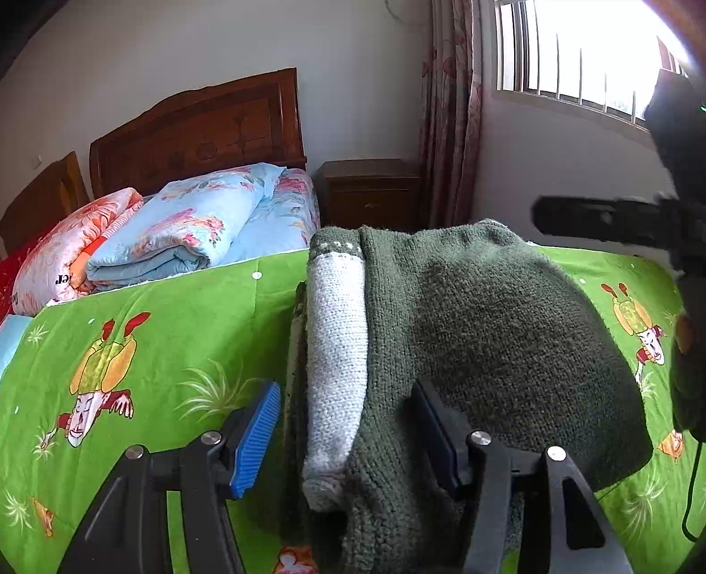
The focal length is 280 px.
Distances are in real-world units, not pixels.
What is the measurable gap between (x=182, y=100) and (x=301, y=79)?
700 millimetres

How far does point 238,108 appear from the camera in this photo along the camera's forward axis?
3.895ft

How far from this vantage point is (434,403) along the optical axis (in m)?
0.09

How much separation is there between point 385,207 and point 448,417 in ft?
4.57

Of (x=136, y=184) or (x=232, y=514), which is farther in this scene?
(x=136, y=184)

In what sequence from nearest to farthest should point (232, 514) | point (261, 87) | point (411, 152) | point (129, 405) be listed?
point (232, 514)
point (129, 405)
point (261, 87)
point (411, 152)

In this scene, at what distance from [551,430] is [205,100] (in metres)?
1.78

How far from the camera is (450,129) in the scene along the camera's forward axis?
1110 mm

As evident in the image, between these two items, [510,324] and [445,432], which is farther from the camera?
[510,324]

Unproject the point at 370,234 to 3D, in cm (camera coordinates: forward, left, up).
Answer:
(19.5, -1.3, 3.8)

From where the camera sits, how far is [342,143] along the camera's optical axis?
1487mm

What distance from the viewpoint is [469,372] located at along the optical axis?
0.12m

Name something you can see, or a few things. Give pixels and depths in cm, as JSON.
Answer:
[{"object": "pale grey sleeve", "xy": [335, 347], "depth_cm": 12.4}, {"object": "green knit sweater", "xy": [486, 320], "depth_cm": 13.4}]

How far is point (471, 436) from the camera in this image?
2.80 inches

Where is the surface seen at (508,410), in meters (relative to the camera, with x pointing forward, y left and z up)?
(0.096, -0.067, -0.051)

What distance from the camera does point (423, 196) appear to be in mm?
1422

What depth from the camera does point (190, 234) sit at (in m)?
0.58

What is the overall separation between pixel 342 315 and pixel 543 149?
1044 mm
